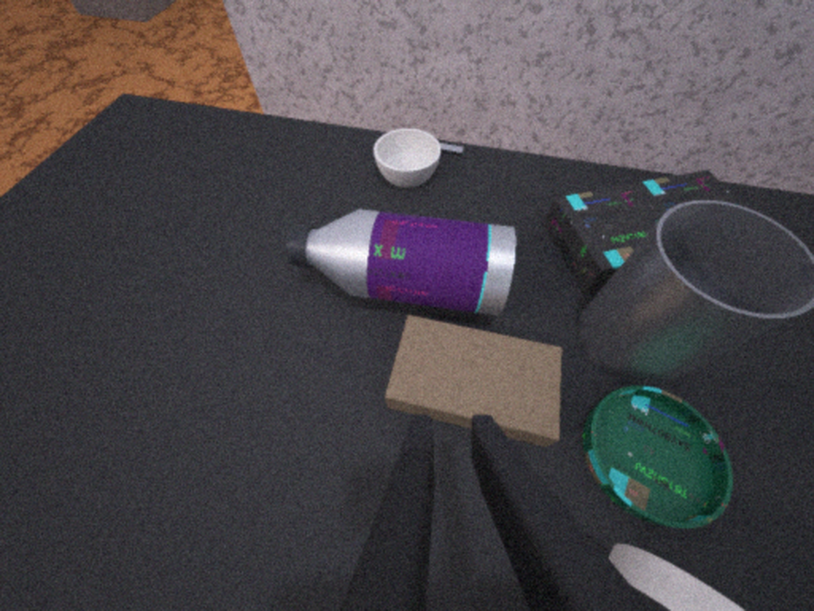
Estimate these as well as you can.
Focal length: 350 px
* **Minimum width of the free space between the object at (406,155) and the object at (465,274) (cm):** 6.8 centimetres
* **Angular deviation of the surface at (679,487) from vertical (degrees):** 90°
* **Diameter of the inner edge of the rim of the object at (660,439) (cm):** 7.0 centimetres
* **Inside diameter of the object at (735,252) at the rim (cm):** 6.7 centimetres
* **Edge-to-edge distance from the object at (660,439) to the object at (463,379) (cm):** 2.1 centimetres
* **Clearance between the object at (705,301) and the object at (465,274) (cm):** 5.9 centimetres
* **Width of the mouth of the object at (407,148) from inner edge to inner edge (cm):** 5.6 centimetres
